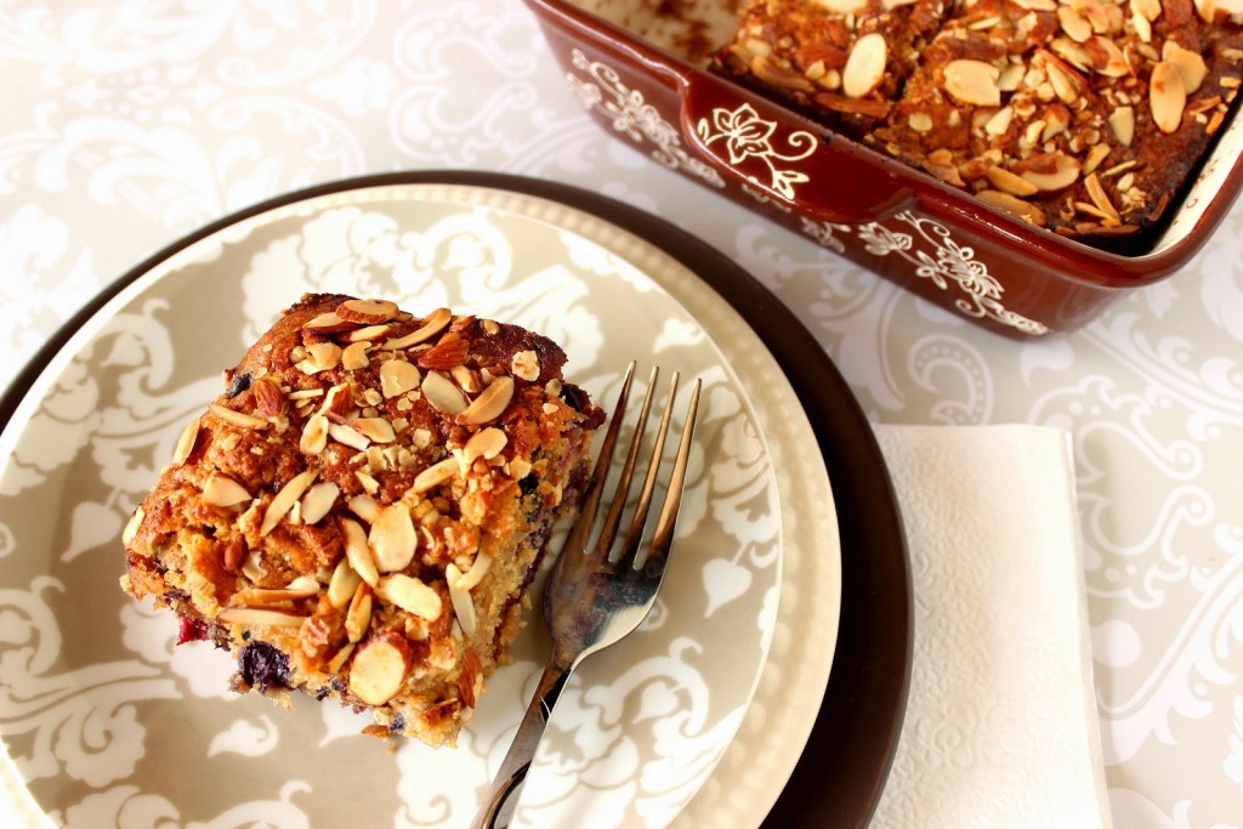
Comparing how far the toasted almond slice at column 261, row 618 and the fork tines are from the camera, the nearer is the toasted almond slice.
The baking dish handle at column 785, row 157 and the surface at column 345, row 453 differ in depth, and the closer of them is the surface at column 345, row 453.
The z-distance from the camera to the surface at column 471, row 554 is 32.3 cm.
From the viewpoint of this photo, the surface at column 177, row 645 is 36.4 cm away.
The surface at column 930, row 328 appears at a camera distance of 43.5 cm.
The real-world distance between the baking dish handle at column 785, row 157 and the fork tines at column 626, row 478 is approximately 9.7 cm.
